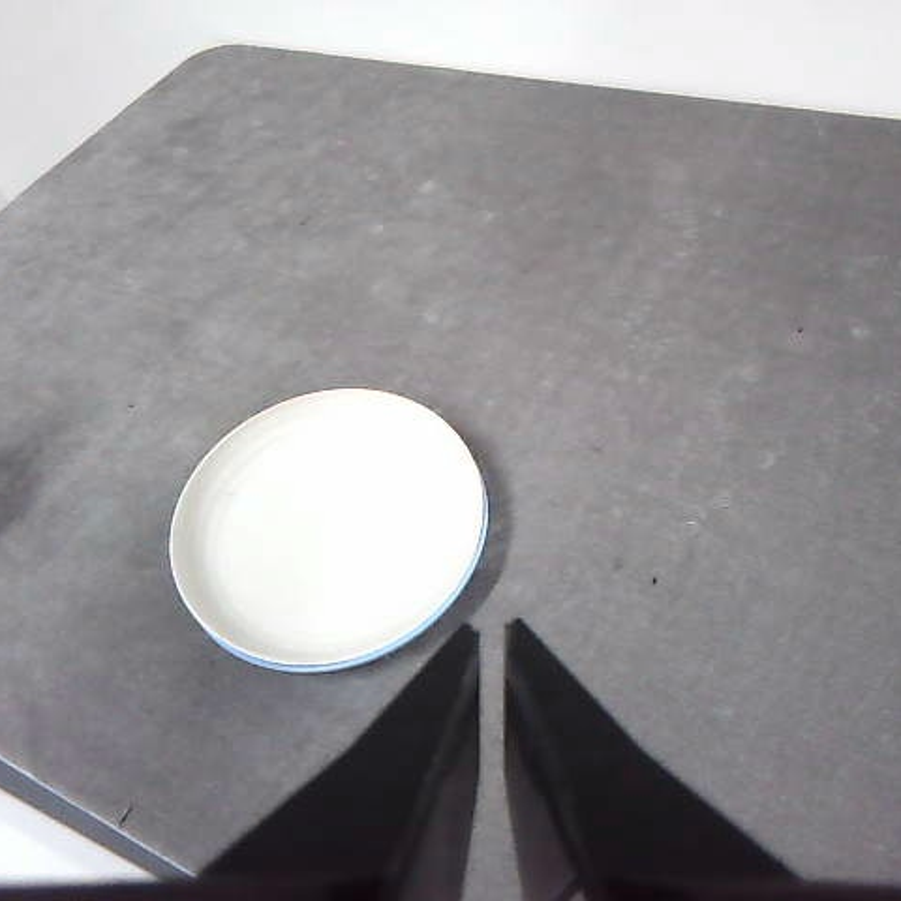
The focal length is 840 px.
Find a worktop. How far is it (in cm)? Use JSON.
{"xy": [772, 374], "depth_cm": 59.7}
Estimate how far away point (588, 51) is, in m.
0.840
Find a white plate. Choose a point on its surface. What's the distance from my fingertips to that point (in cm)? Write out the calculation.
Where the fingertips would meet: at (494, 651), depth: about 12.3 cm
White plate: at (327, 530), depth: about 55.5 cm
Forward = object depth - fingertip depth = 55.5 - 12.3 = 43.2 cm
Right of the fingertips: about -10.6 cm
Down from the fingertips: about 2.4 cm
Distance = sqrt(forward^2 + right^2 + down^2) = sqrt(43.2^2 + (-10.6)^2 + 2.4^2) = 44.5 cm
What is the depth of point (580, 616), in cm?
50.3
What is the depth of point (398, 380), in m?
0.647
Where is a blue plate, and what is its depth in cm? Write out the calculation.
Pixel: (295, 665)
Opposite edges: (183, 604), (473, 459)
Span in the image = sqrt((473 - 183)^2 + (604 - 459)^2) = 324 px
True span: about 20.2 cm
Distance from the camera = focal length * true span / span in the image = 840 * 20.2 / 324 = 52.4 cm
